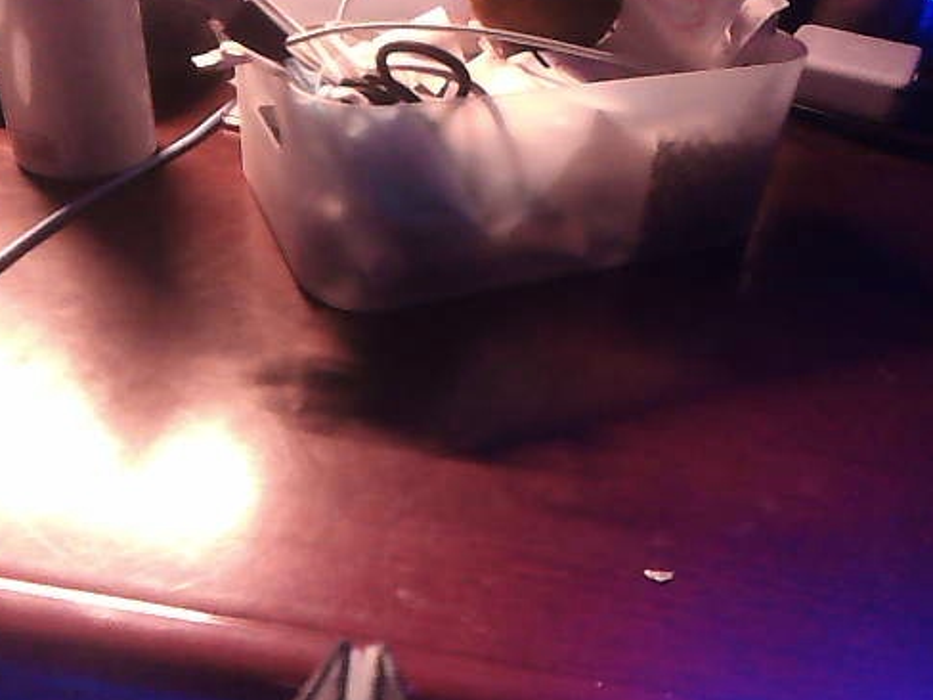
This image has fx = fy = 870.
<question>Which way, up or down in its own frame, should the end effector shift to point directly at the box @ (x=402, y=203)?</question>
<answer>Down</answer>
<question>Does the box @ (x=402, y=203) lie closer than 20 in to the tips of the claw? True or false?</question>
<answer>True</answer>
